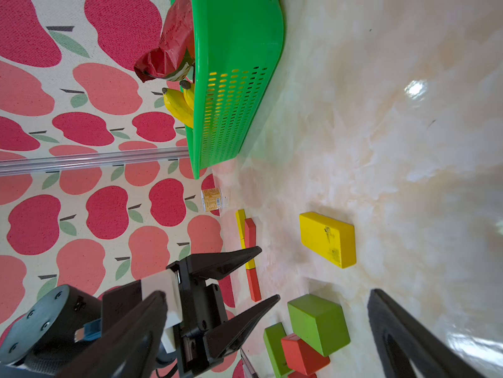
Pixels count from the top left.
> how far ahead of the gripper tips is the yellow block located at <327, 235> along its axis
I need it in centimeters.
About 7.9 cm, forward only.
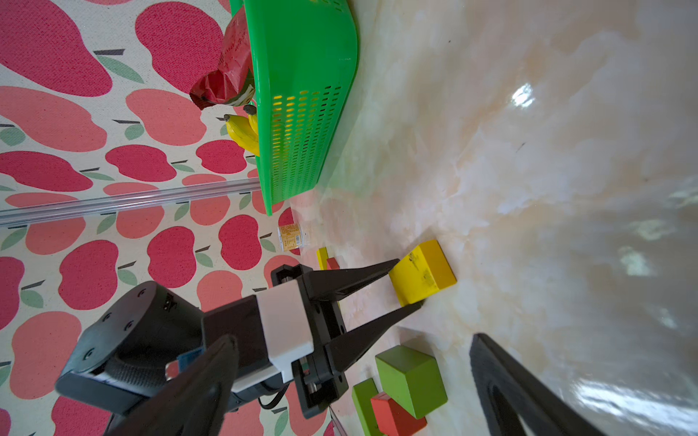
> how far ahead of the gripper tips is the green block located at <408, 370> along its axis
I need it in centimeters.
About 5.5 cm, forward only.
